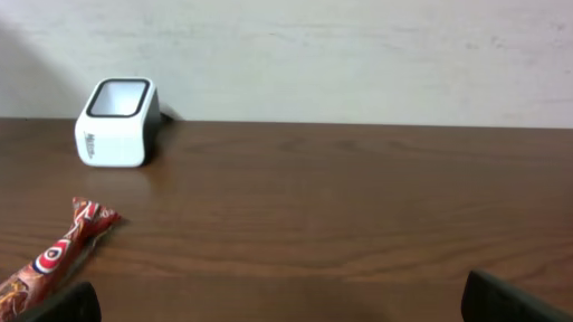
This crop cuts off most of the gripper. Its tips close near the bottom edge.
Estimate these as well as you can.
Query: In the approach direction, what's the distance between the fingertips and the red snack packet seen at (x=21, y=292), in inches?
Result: 5.1 in
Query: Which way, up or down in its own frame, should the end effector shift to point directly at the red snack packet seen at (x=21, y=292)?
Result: down
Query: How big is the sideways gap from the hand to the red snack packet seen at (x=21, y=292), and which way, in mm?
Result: 183 mm left
